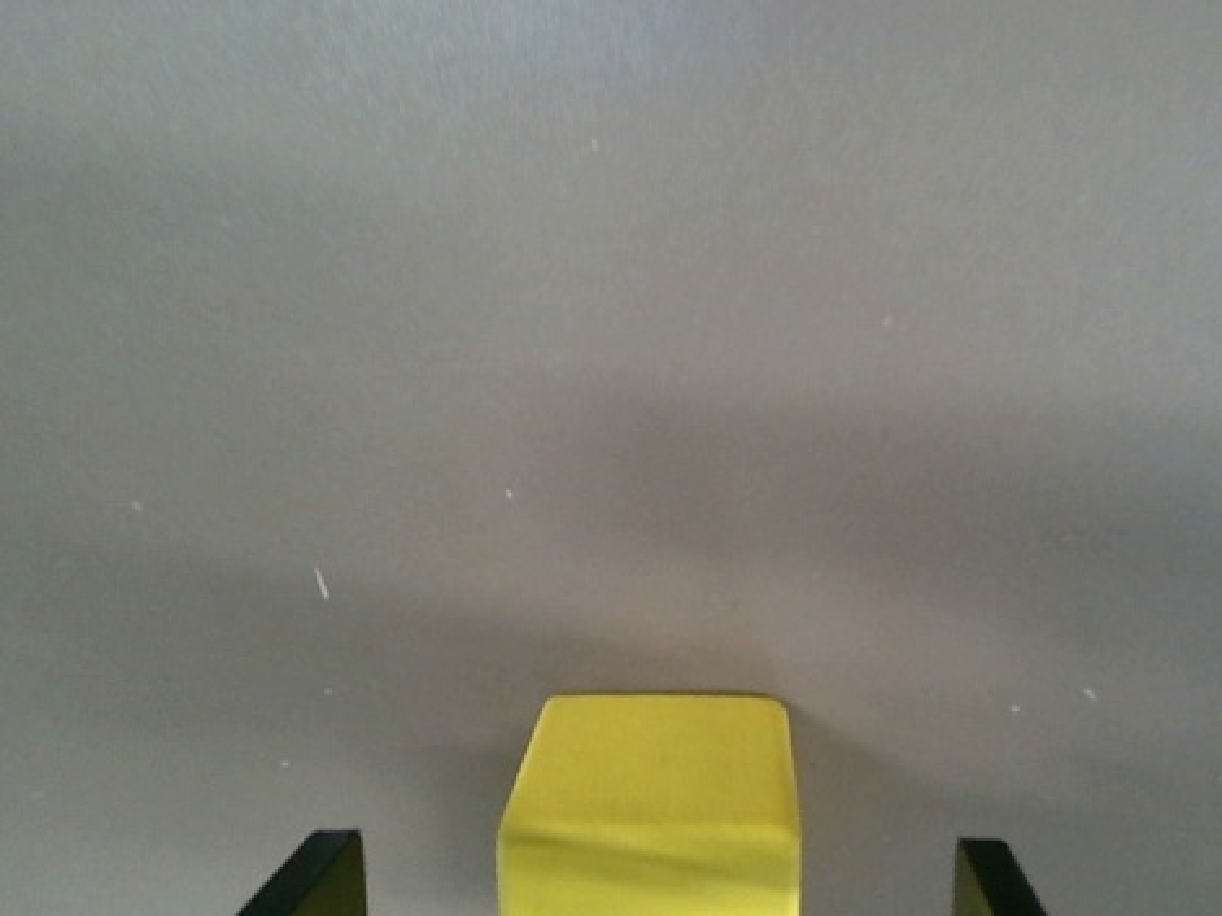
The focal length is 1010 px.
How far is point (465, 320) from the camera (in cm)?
18.6
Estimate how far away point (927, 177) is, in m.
0.177
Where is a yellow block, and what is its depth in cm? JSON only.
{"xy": [652, 818], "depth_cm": 16.8}
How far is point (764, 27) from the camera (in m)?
0.171
